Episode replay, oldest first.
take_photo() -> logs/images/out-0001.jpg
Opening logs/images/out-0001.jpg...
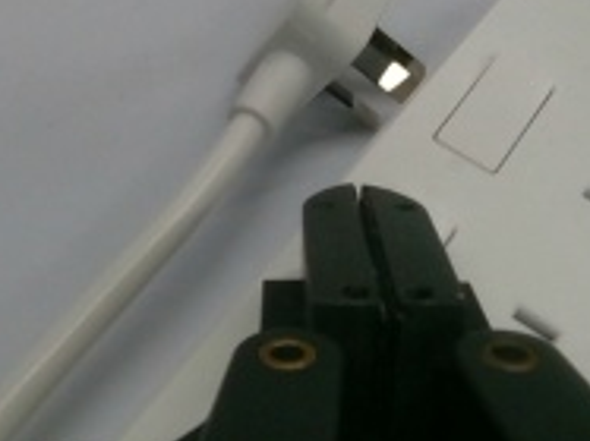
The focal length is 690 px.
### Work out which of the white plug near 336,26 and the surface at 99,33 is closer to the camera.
white plug near 336,26

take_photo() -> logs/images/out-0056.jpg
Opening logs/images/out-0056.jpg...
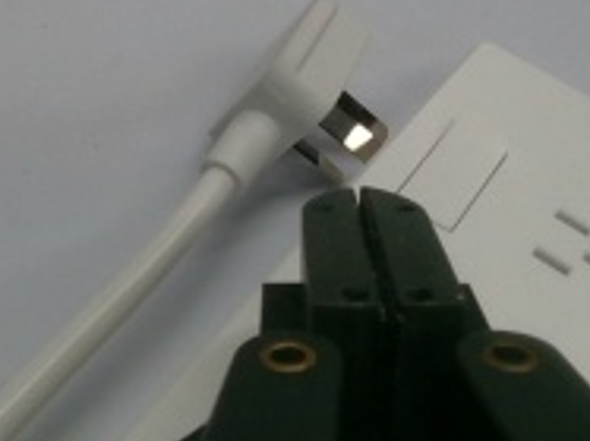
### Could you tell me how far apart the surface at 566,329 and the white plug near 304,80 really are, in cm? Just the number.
7.2

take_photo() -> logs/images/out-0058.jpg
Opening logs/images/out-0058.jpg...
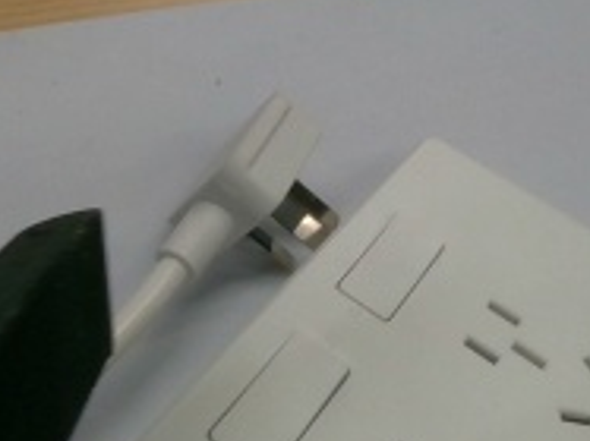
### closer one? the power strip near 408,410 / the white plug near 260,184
power strip

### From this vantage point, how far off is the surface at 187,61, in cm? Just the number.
23.2

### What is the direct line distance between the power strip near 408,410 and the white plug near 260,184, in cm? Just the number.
5.9

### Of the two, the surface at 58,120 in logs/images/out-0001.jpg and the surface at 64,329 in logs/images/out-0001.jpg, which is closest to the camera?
surface at 64,329 in logs/images/out-0001.jpg

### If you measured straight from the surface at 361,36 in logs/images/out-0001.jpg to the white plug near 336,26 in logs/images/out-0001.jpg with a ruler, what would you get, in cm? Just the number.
0.6

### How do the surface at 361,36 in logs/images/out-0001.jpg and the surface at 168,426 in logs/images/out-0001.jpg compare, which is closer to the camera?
surface at 168,426 in logs/images/out-0001.jpg

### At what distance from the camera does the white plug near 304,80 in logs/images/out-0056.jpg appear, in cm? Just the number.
14.5

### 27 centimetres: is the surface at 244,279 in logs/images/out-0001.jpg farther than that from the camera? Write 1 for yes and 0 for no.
0

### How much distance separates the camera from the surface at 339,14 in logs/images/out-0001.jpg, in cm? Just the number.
13.7

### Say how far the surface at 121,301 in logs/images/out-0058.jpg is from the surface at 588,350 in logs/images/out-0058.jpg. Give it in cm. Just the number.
11.0

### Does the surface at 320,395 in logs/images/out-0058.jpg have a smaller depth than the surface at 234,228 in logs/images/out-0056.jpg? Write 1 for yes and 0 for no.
1

